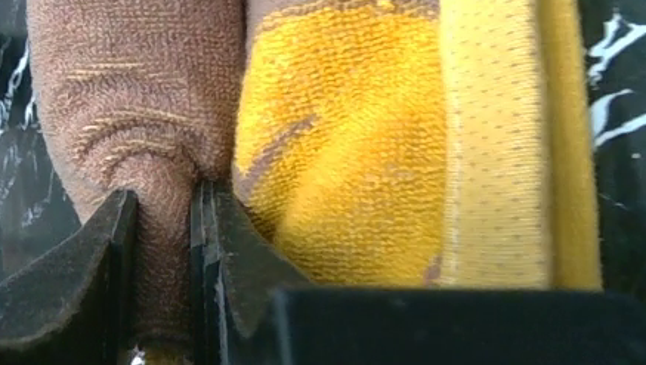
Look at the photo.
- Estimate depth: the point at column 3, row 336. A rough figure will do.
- About 4 cm from the camera.
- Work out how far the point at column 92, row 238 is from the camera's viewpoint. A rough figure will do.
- Roughly 10 cm from the viewpoint.
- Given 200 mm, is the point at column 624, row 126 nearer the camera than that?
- yes
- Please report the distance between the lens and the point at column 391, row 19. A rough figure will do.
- Roughly 11 cm from the viewpoint.
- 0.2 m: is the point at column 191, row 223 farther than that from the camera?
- no
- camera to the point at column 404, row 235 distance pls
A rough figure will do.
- I'd say 11 cm.
